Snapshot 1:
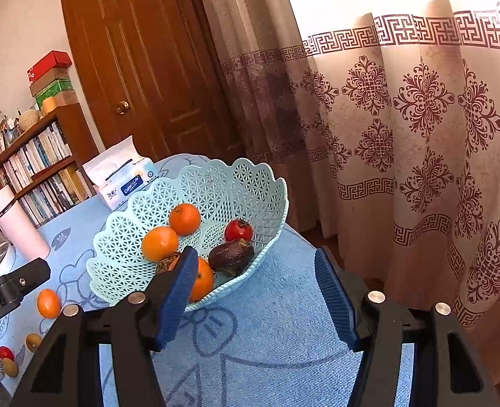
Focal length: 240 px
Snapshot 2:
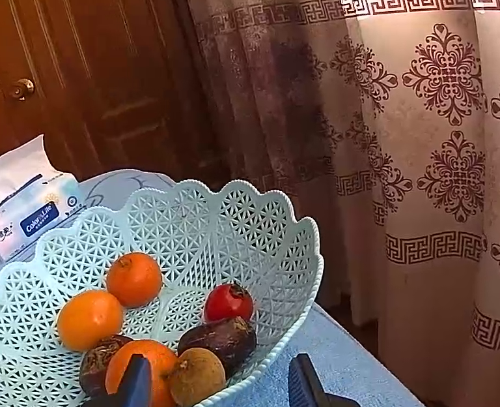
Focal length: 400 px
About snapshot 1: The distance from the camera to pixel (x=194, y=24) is 0.98 m.
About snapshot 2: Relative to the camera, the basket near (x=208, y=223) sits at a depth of 0.29 m.
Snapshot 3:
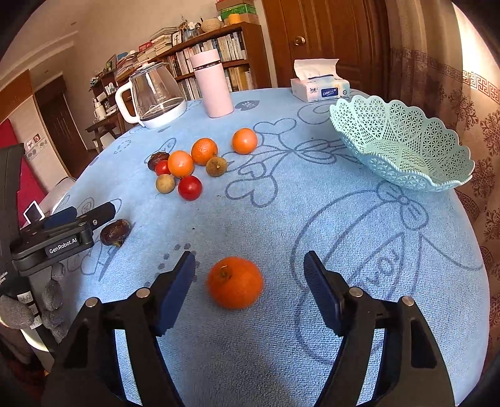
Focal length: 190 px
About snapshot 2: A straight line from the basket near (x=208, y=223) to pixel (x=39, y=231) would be 0.24 m long.
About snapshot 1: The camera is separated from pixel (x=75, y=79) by 0.95 m.
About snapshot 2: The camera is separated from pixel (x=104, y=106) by 1.22 m.
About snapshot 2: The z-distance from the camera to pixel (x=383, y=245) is 0.67 m.
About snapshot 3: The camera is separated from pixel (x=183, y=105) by 0.49 m.
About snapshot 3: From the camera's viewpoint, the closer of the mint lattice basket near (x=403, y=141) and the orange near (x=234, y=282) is the orange.
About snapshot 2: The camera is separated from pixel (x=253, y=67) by 0.86 m.
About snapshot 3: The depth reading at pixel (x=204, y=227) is 0.19 m.
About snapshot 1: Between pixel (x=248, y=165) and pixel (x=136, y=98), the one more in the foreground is pixel (x=248, y=165).
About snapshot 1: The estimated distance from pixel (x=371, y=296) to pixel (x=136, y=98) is 1.36 m.
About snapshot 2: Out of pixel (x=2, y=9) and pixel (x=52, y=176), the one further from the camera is pixel (x=2, y=9).
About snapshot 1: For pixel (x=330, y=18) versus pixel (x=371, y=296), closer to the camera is pixel (x=371, y=296).
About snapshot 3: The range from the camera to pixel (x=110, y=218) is 0.16 m.
